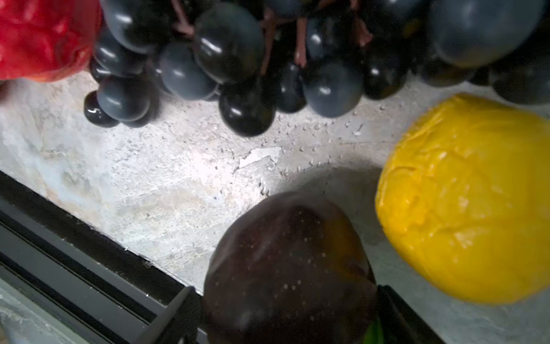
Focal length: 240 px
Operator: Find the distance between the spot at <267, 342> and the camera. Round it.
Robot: The camera is 3in from the spot at <267, 342>.
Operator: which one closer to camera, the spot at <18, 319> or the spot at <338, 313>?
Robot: The spot at <338, 313> is closer to the camera.
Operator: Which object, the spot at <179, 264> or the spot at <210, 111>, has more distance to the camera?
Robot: The spot at <179, 264>, I'd say.
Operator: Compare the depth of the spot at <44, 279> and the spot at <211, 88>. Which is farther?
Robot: The spot at <44, 279>, by depth.
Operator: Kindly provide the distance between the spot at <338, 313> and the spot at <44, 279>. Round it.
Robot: It comes to 8in.
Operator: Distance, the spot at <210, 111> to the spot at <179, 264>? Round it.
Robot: I'd say 3in.
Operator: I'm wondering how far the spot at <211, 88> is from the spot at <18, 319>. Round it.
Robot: Looks like 9in.
